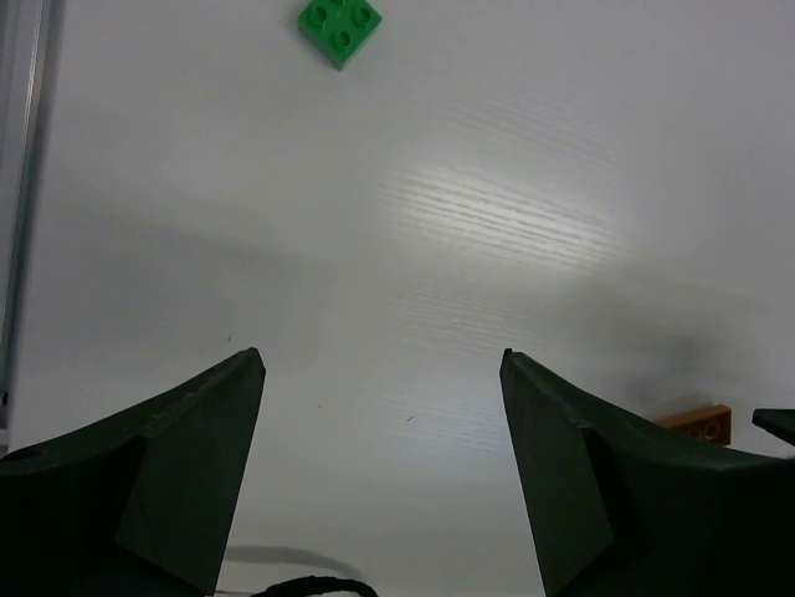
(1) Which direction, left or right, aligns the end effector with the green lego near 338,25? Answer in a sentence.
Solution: With respect to the fingers, the green lego near 338,25 is located on the left.
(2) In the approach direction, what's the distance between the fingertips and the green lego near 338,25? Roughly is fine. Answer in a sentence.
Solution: In the pointing direction, the distance still to close between the jaws and the green lego near 338,25 is 0.19 meters.
